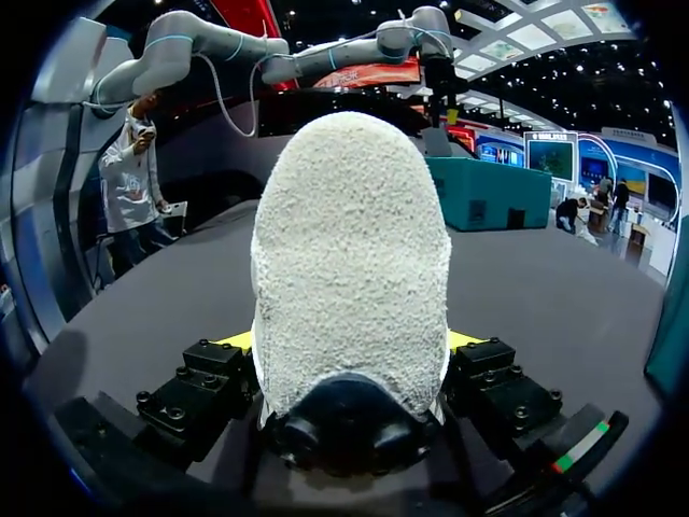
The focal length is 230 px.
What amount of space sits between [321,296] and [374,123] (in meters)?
0.057

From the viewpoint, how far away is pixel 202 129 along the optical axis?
6.727 feet

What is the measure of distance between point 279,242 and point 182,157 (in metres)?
3.038

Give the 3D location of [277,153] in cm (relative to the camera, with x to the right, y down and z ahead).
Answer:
(-80.6, -104.9, 230.8)

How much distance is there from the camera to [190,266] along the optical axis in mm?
284

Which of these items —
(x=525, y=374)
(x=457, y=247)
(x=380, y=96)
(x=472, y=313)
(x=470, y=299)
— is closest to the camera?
(x=525, y=374)

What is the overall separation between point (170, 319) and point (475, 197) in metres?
0.489

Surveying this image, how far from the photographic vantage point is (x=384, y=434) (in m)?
0.046

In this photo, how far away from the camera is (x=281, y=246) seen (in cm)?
6.6

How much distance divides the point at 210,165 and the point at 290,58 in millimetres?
2247

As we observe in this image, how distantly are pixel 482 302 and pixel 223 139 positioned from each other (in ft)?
9.297

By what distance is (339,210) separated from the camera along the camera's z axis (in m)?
0.065

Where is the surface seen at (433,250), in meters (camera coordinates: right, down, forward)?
(0.026, 0.001, 0.067)

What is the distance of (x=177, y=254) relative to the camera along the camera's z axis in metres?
0.334

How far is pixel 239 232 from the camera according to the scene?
45.1cm

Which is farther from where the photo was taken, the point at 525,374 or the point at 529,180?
the point at 529,180

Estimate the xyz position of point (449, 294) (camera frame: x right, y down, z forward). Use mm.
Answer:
(98, 46, 208)

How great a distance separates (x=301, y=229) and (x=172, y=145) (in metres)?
3.178

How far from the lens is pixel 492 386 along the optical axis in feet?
0.172

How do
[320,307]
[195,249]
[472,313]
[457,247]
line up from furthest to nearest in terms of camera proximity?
[195,249] → [457,247] → [472,313] → [320,307]

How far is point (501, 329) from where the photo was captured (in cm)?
14.9

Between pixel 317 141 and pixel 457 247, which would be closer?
pixel 317 141

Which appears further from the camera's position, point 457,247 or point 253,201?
point 253,201
